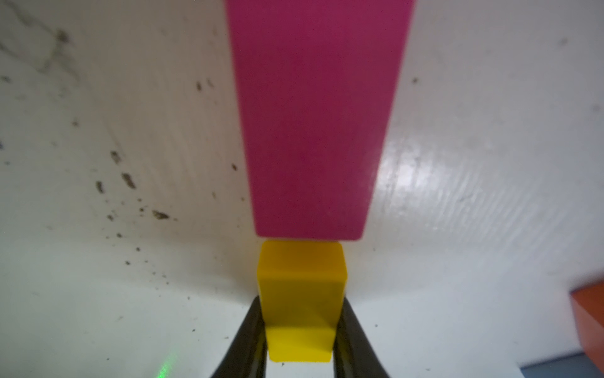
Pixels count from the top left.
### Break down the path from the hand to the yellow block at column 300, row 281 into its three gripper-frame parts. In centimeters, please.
0.0 centimeters left; 3.4 centimeters up; 1.5 centimeters back

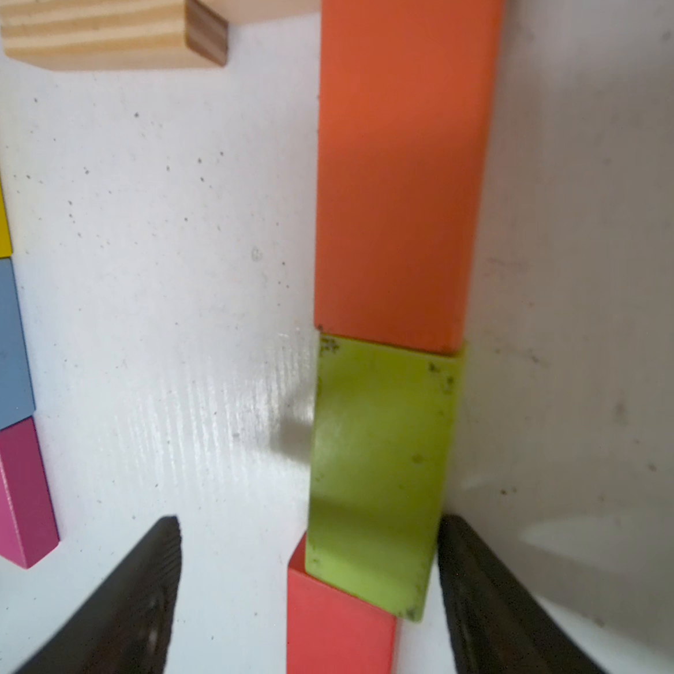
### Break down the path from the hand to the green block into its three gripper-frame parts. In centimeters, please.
1.6 centimeters right; 2.5 centimeters up; 0.0 centimeters back

